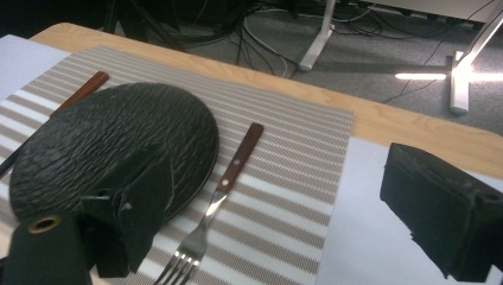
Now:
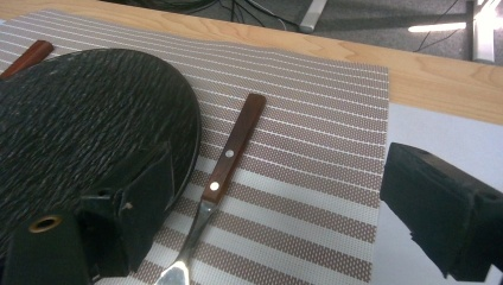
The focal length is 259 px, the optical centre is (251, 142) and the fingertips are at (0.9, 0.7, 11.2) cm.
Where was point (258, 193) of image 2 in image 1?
[255, 190]
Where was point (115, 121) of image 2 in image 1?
[156, 134]
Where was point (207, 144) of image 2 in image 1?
[221, 155]
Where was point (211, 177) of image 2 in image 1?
[223, 176]
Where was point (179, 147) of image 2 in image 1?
[203, 155]
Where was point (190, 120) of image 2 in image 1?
[211, 137]
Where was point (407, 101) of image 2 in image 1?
[365, 136]
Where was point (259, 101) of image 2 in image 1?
[259, 128]
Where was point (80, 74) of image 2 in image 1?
[132, 99]
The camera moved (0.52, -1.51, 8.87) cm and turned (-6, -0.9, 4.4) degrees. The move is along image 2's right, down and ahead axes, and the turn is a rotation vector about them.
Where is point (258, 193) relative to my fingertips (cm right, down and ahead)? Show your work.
In image 1: (255, 190)
Lens distortion: small
Corrected for the turn = (255, 190) rotated by (6, 0.9, -4.4) degrees = (262, 162)
Disparity in y = 162 - 193 = -31 px
Pixels from centre = 162 - 142 = 20 px
Depth = (focal length × move down - pixels from centre × move ahead) / disparity = (259 × (-1.51) - 20 × 8.87) / (-31) = (-391.09 - 177.4) / (-31) = -568.49 / (-31) = 18.3 cm
Right of the camera = (x - centre x) × depth / focal length = (258 - 251) × 18.3 / 259 = 0.5 cm
Down from the camera = (y - centre y) × depth / focal length = (193 - 142) × 18.3 / 259 = 3.6 cm
Offset = (right, down, depth) - fingertips = (0.5, 3.6, 18.3) - (0.9, 0.7, 11.2) = (-0.4, 2.9, 7.1) cm
Between the fingers? no
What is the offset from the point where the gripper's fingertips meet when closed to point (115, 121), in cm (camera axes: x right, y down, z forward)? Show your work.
In image 1: (156, 134)
Lens distortion: small
Corrected for the turn = (156, 134) rotated by (6, 0.9, -4.4) degrees = (159, 114)
Disparity in x = 159 - 115 = 44 px
Pixels from centre = 159 - 251 = -92 px
Depth = (focal length × move right - pixels from centre × move ahead) / disparity = (259 × 0.52 - (-92) × 8.87) / 44 = (134.68 - (-816.04)) / 44 = 950.72 / 44 = 21.6 cm
Right of the camera = (x - centre x) × depth / focal length = (115 - 251) × 21.6 / 259 = -11.3 cm
Down from the camera = (y - centre y) × depth / focal length = (121 - 142) × 21.6 / 259 = -1.8 cm
Offset = (right, down, depth) - fingertips = (-11.3, -1.8, 21.6) - (0.9, 0.7, 11.2) = (-12.2, -2.5, 10.4) cm
Between the fingers? no
